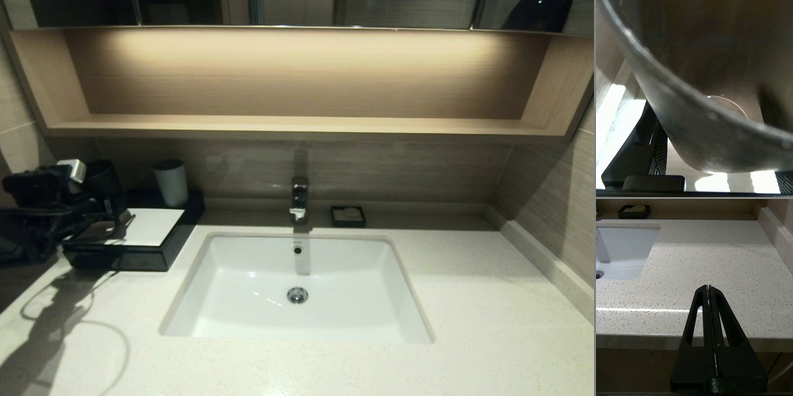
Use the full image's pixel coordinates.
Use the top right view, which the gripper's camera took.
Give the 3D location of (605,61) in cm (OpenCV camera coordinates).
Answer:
(-9.9, -4.1, 20.3)

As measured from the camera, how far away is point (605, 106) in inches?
8.21

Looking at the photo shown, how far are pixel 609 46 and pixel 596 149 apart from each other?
0.371ft

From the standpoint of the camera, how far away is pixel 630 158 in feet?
0.233

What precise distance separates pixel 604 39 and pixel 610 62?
0.089 feet

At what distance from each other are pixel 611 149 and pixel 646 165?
143 mm

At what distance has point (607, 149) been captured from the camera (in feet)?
0.616

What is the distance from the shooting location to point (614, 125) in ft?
0.671

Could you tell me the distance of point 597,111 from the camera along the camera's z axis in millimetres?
197

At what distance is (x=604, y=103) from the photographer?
0.207 m

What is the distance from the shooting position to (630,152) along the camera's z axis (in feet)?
0.242

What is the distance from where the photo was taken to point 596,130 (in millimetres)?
192

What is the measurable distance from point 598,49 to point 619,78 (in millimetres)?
50

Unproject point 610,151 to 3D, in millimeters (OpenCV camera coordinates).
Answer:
(-88, 56, 189)

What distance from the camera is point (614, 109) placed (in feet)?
0.702

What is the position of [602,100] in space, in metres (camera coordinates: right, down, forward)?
(-0.103, 0.003, 0.205)
